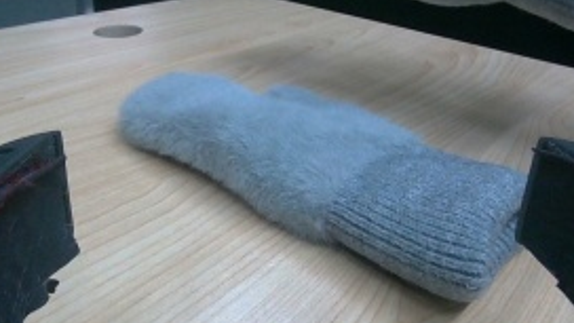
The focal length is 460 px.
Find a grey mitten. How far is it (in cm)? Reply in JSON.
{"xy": [336, 174], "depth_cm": 19.4}
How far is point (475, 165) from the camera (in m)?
0.181
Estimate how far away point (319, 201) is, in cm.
18.8
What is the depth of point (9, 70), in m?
0.366
